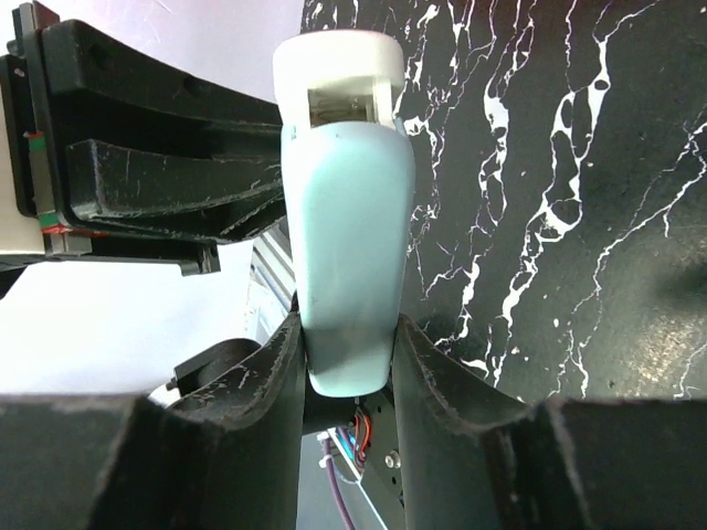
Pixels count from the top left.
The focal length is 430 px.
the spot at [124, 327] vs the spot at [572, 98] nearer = spot at [572, 98]
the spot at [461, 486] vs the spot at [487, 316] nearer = spot at [461, 486]
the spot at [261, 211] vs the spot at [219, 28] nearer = spot at [261, 211]
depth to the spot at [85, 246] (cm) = 14.0
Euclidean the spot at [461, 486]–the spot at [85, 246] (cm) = 13.6
